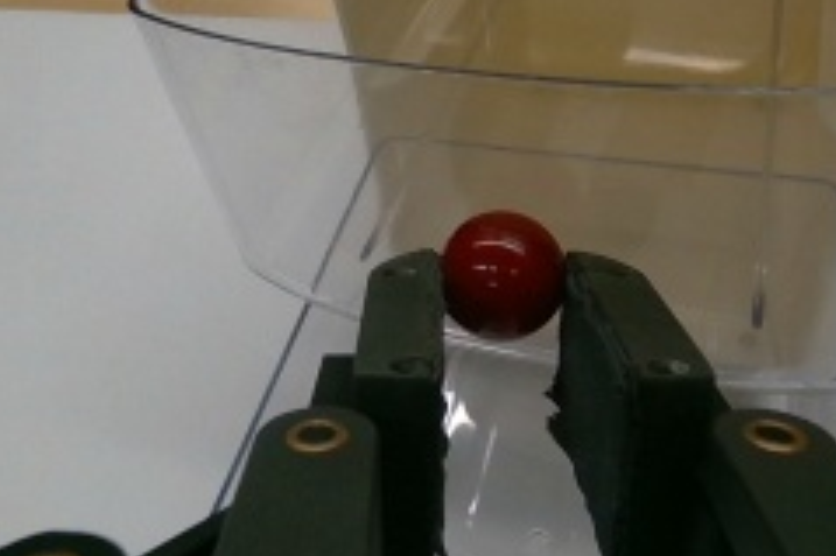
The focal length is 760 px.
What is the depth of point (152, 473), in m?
0.245
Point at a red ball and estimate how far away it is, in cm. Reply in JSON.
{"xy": [501, 271], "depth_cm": 10.4}
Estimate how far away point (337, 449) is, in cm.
6.8
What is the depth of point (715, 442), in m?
0.071
